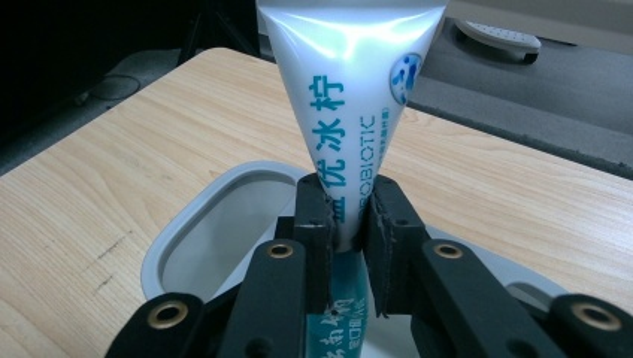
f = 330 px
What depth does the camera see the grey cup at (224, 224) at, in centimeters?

About 14.9 cm.

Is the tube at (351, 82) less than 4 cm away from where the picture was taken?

No.

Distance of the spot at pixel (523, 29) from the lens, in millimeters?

About 1044 mm.

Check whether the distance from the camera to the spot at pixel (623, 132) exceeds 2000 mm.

No.

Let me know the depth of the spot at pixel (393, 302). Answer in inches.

About 3.1 in.

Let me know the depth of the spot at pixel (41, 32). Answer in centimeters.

About 105.6 cm.

